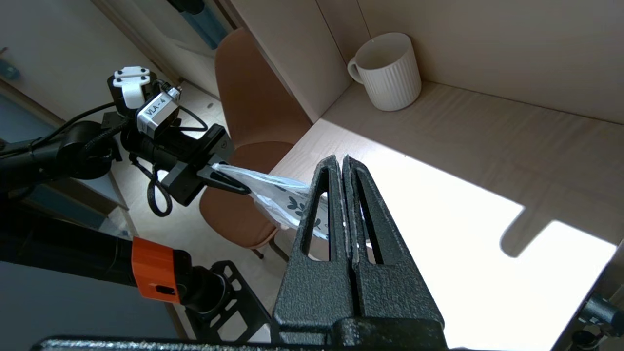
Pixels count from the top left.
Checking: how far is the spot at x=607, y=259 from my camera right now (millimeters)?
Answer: 313 millimeters
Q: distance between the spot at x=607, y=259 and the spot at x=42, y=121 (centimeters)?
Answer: 273.5 centimeters
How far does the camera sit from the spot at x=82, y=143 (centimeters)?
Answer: 40.6 centimeters
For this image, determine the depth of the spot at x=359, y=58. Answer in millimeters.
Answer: 540 millimeters
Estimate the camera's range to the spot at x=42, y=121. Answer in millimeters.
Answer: 2049 millimeters
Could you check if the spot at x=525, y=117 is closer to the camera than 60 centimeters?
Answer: yes
